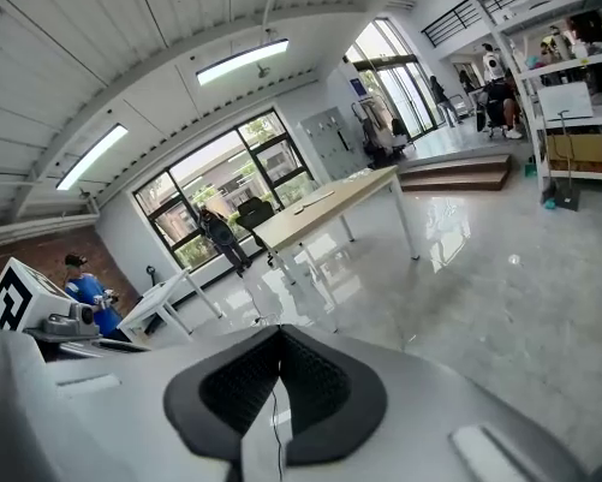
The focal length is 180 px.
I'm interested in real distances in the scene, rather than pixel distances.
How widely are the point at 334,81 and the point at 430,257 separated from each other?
14.228ft

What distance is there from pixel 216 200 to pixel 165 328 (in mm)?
2609

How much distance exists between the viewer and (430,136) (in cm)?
402.8

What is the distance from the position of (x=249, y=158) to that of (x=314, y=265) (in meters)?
2.701

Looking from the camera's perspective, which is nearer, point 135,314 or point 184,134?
point 135,314

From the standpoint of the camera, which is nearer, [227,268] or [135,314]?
[135,314]

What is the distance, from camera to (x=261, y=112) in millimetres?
3278

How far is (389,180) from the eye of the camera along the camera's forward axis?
3.634ft

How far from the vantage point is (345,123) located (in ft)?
10.374

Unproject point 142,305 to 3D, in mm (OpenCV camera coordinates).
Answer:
(-1457, 609, 1286)

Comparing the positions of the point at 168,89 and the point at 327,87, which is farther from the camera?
the point at 327,87

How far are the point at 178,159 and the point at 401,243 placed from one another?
13.176 ft

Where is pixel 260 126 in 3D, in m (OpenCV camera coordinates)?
(-0.830, -2.401, 3.385)

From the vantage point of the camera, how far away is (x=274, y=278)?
2.304 meters

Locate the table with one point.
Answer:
(338, 195)

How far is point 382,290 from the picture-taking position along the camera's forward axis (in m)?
1.234

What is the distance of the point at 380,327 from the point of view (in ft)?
3.219

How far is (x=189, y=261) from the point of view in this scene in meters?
3.476
